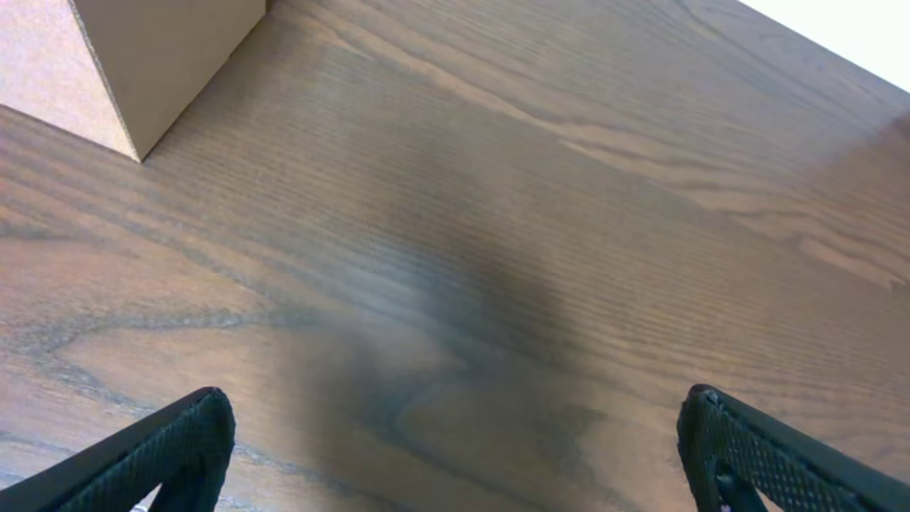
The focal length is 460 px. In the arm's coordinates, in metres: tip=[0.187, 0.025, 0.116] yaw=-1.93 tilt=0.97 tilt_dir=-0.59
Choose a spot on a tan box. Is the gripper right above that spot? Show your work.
Tan box: pixel (108, 61)
Where the gripper would land: (357, 467)
Gap right in the image ≈ -0.122 m
Gap up in the image ≈ 0.135 m
Image right, in the arm's axes = (cos(yaw), sin(yaw)) = (cos(-1.93), sin(-1.93)) = (-0.352, -0.936)
Image up, in the arm's axes = (-sin(yaw), cos(yaw)) = (0.936, -0.352)
Move = gap right * image right + gap up * image up = -0.122 * (-0.352, -0.936) + 0.135 * (0.936, -0.352) = (0.169, 0.067) m
New position = tip + move = (0.187, 0.025) + (0.169, 0.067) = (0.356, 0.092) m
Distance to move = sqrt(0.169^2 + 0.067^2) = 0.182 m
Lined up (within 0.02 m)? 0.182 >= 0.02, so no
